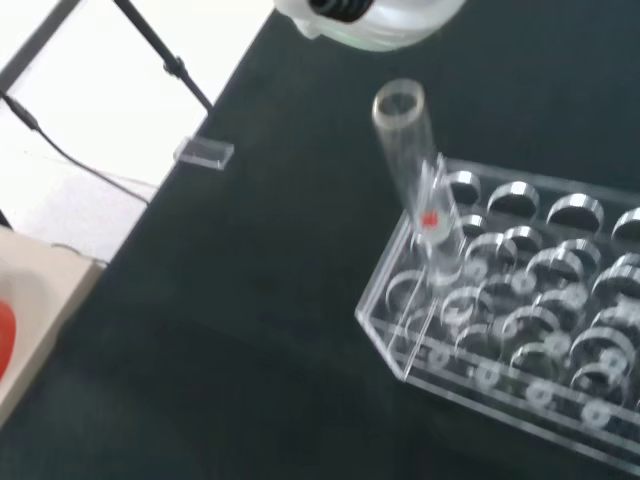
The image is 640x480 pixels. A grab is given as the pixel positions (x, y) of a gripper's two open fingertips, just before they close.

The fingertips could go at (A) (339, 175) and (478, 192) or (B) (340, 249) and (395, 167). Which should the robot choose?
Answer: A

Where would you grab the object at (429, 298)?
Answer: [[356, 169], [454, 190]]

